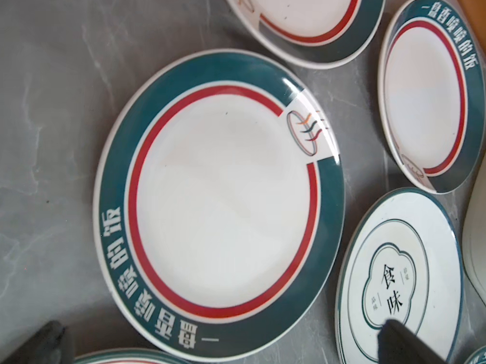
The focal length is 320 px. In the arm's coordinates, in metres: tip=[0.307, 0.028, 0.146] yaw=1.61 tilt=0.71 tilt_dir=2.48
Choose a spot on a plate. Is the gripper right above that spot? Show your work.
Plate: at (221, 180)
Where the gripper would land: (126, 257)
Offset right in the picture ≈ 0.073 m
Offset up in the picture ≈ 0.042 m
Picture right, in the arm's axes = (cos(yaw), sin(yaw)) = (cos(1.61), sin(1.61)) = (-0.039, 0.999)
Picture up, in the arm's axes = (-sin(yaw), cos(yaw)) = (-0.999, -0.039)
Move = offset right * picture right + offset up * picture up = 0.073 * (-0.039, 0.999) + 0.042 * (-0.999, -0.039) = (-0.045, 0.071) m
New position = tip + move = (0.307, 0.028) + (-0.045, 0.071) = (0.262, 0.099) m
Distance to move = sqrt((-0.045)^2 + 0.071^2) = 0.084 m
Lined up (within 0.02 m)? 0.084 >= 0.02, so no
